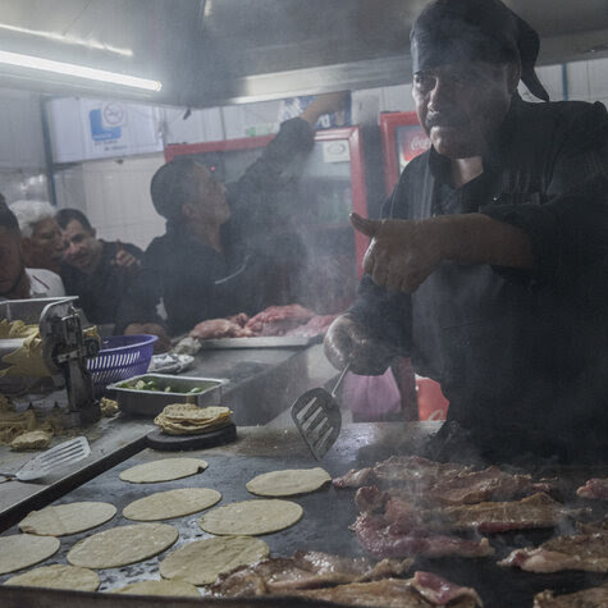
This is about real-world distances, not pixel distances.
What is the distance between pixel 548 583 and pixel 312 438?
2.83 ft

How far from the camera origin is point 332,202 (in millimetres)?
5791

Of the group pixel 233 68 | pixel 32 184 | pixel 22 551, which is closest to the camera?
pixel 22 551

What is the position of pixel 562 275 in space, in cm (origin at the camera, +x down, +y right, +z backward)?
(-8, 76, -215)

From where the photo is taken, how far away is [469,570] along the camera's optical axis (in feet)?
5.13

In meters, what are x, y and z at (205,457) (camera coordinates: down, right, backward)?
(0.51, -0.33, -2.52)

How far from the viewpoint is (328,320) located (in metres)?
5.19

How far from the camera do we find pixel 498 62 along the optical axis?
2361mm

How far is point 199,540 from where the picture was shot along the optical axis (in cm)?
187

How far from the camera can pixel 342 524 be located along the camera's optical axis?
1890mm

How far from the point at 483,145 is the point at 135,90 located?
238cm

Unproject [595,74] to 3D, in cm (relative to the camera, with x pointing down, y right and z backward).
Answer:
(-172, 219, -552)

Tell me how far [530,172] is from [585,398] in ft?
2.44

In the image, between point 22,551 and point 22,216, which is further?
point 22,216

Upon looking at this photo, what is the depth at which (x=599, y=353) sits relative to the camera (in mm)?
2300

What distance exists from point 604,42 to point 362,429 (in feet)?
8.48

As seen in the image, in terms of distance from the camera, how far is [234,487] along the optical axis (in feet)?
7.35

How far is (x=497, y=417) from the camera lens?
2.43m

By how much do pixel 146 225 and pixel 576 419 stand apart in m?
6.23

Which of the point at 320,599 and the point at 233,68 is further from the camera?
the point at 233,68

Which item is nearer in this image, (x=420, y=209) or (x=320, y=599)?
(x=320, y=599)

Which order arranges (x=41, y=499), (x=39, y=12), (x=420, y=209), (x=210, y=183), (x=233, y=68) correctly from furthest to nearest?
1. (x=210, y=183)
2. (x=233, y=68)
3. (x=39, y=12)
4. (x=420, y=209)
5. (x=41, y=499)

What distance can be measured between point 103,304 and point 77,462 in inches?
113
